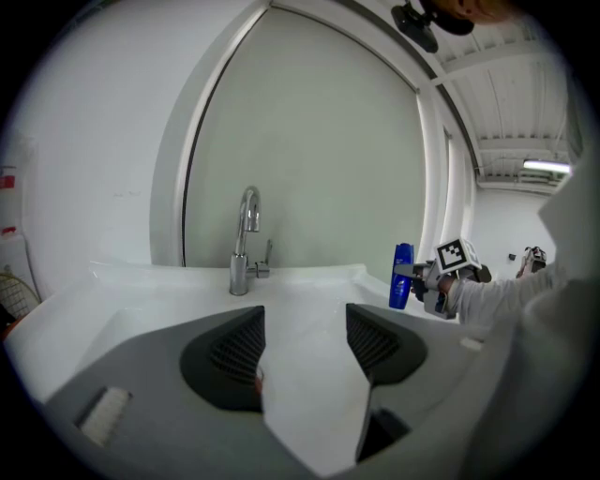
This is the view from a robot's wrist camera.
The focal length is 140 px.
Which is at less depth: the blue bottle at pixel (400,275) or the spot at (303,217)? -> The closer one is the blue bottle at pixel (400,275).
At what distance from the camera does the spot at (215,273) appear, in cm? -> About 34.4 cm from the camera.
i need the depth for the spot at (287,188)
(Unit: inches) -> It's 21.5 in away.
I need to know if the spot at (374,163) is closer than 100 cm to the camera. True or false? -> true
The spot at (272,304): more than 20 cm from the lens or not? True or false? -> true
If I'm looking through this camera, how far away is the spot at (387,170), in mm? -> The camera is 744 mm from the spot at (387,170).
